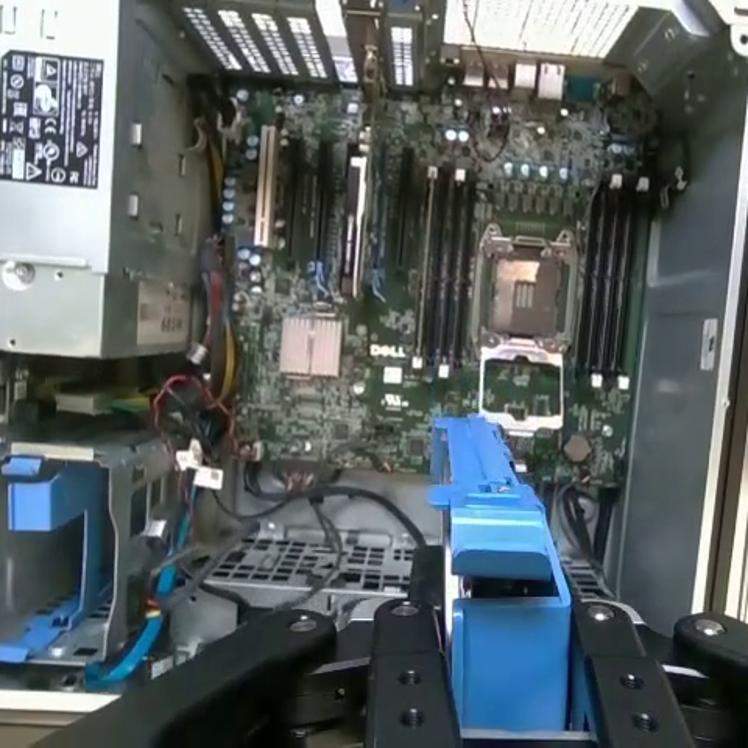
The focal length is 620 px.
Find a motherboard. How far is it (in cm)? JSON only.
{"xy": [440, 250], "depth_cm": 46.9}
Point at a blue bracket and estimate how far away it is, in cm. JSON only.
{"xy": [52, 494], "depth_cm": 33.5}
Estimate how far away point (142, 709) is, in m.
0.085
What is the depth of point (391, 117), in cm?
46.1
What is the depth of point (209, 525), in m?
0.454
